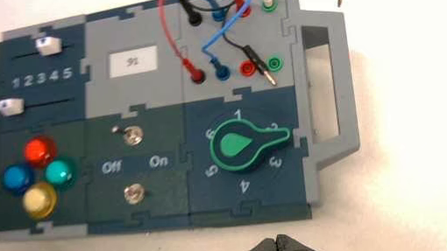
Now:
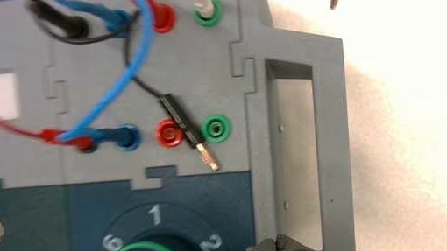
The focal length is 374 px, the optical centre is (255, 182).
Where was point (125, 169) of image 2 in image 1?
[221, 91]
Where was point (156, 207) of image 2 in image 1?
[239, 110]
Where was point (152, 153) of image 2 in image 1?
[236, 81]
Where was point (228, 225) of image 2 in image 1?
[281, 117]
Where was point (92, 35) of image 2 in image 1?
[204, 21]
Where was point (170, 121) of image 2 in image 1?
[247, 60]
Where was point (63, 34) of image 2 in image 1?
[186, 22]
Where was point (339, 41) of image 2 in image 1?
[342, 14]
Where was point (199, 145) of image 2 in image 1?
[264, 71]
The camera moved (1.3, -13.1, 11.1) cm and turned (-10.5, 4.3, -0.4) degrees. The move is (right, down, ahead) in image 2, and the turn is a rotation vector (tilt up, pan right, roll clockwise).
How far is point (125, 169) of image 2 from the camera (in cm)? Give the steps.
In image 1: (221, 91)
Lens distortion: small
Corrected for the turn = (221, 91) rotated by (10.5, -4.3, 0.4) degrees = (190, 12)
Disparity in y = 12 − 169 = -157 px
Pixels from centre = 12 − 182 = -170 px
Depth = (focal length × move down − pixels from centre × move ahead) / disparity = (374 × (-13.1) − (-170) × 11.1) / (-157) = (-4899.4 − (-1887)) / (-157) = -3012.4 / (-157) = 19.2 cm
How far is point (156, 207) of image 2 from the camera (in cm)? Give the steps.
In image 1: (239, 110)
Lens distortion: small
Corrected for the turn = (239, 110) rotated by (10.5, -4.3, 0.4) degrees = (210, 34)
Disparity in y = 34 − 207 = -173 px
Pixels from centre = 34 − 182 = -148 px
Depth = (focal length × move down − pixels from centre × move ahead) / disparity = (374 × (-13.1) − (-148) × 11.1) / (-173) = (-4899.4 − (-1642.8)) / (-173) = -3256.6 / (-173) = 18.8 cm
